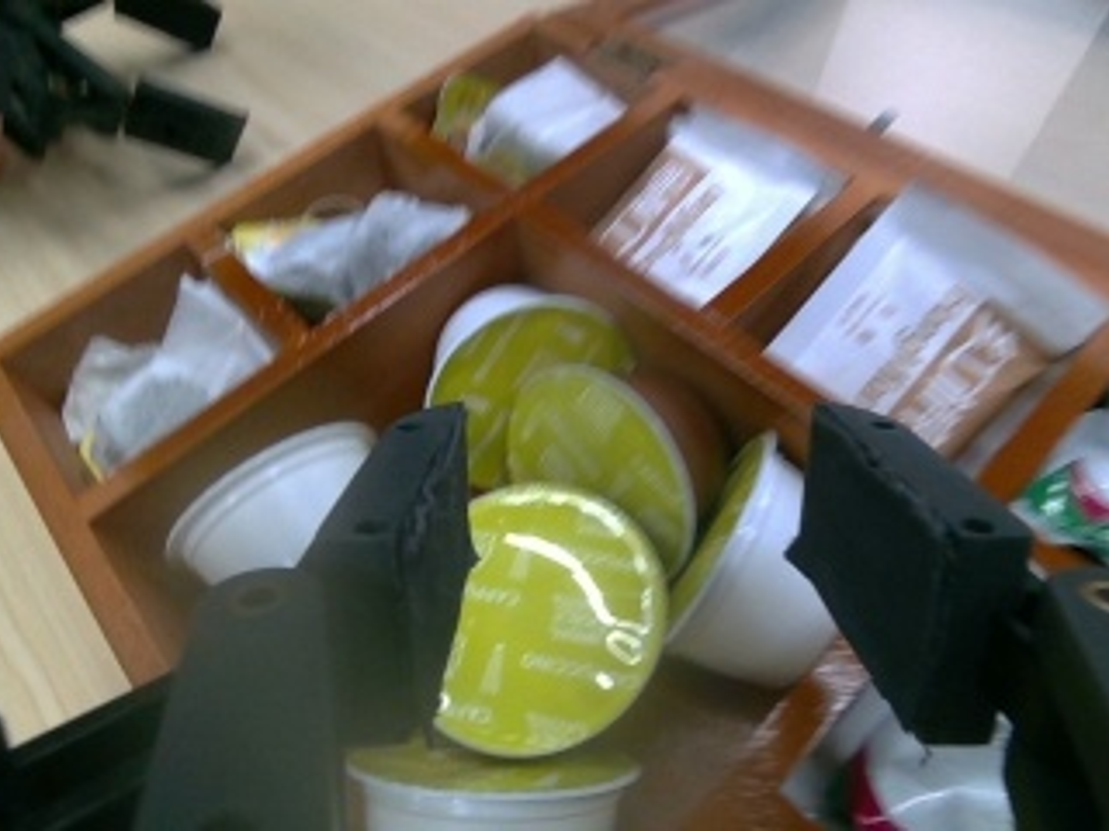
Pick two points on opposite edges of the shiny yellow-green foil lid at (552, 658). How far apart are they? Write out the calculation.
Real span ≈ 5.1 cm
Edges: (536, 756), (580, 493)
Span in pixels = √((580 − 536)² + (756 − 493)²) = 267 px
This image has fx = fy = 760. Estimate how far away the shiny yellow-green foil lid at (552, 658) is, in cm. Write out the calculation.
Depth = focal length × real span / span in pixels = 760 × 5.1 / 267 = 14.5 cm
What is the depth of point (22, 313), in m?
0.272
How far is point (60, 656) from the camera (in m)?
0.197
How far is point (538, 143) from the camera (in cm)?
21.6
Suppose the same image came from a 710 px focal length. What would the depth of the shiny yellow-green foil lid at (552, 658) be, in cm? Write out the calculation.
Depth = focal length × real span / span in pixels = 710 × 5.1 / 267 = 13.6 cm
